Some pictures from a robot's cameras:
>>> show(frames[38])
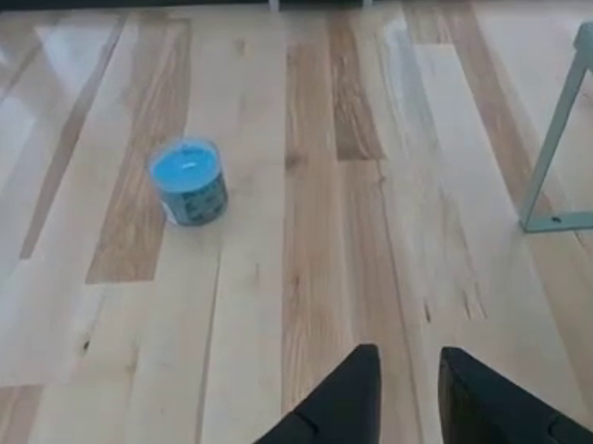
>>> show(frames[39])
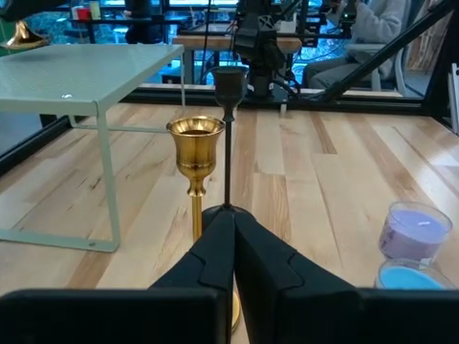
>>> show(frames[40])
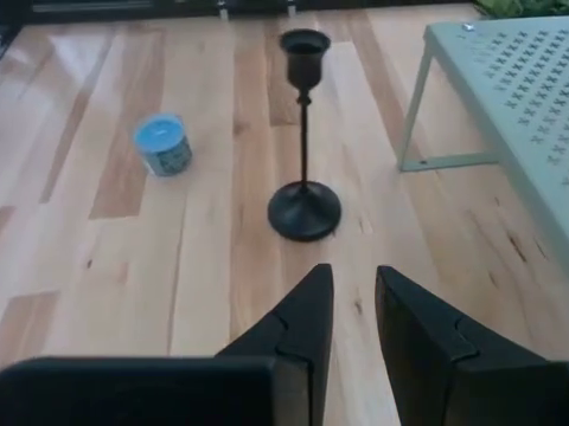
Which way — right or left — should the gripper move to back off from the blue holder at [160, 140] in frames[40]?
right

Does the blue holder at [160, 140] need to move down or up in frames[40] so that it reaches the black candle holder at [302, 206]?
down

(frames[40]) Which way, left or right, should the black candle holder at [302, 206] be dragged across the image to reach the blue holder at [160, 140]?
left

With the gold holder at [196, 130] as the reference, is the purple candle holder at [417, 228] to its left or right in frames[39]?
right

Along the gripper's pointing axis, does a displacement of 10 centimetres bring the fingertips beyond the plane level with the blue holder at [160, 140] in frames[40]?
No

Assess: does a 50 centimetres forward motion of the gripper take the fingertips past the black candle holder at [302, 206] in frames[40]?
Yes

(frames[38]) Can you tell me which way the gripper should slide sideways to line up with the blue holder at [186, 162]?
left

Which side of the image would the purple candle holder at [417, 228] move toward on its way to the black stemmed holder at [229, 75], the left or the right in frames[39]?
left

